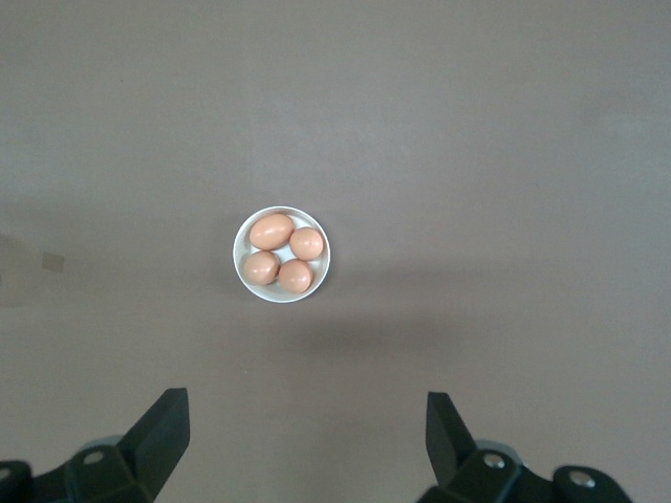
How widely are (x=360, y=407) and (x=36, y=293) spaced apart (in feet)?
1.568

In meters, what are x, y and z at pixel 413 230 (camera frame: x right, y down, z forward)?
(0.100, -0.031, 0.538)

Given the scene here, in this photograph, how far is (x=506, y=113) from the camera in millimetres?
516

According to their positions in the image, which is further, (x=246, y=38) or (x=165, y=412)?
(x=246, y=38)

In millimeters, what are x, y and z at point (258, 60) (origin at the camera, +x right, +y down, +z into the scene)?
(-101, -246, 514)

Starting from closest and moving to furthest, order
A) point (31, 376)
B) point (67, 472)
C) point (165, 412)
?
point (67, 472), point (165, 412), point (31, 376)

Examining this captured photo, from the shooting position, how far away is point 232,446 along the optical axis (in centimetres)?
58.1

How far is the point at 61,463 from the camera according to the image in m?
0.588

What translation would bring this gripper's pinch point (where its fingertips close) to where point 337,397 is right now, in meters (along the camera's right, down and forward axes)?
(0.009, 0.143, 0.405)

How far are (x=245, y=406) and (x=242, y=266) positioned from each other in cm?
21.0

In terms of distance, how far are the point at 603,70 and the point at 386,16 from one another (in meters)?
0.283

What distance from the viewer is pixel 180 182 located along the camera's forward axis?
0.535 meters

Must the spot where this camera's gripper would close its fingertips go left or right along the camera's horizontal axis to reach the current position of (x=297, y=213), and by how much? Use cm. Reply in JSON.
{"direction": "left", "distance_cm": 4.0}

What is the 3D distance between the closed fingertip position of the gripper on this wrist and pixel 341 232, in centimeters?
38.6

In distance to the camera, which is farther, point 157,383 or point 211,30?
point 157,383

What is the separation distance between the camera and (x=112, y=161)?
0.533 metres

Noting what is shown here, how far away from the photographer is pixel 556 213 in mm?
532

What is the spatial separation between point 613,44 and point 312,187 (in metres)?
0.418

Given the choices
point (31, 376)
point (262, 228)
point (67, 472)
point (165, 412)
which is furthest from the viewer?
point (31, 376)

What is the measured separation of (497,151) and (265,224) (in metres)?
0.312

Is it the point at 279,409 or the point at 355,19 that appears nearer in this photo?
the point at 355,19

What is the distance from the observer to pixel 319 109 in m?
0.520

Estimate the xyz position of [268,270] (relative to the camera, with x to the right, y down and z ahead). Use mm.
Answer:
(-85, 22, 502)

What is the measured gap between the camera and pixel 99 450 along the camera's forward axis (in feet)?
0.359

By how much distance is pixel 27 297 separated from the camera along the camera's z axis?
55.8cm

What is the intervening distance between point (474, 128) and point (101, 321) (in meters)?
0.568

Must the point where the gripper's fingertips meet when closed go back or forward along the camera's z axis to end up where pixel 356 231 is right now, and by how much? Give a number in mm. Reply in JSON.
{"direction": "forward", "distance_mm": 375}
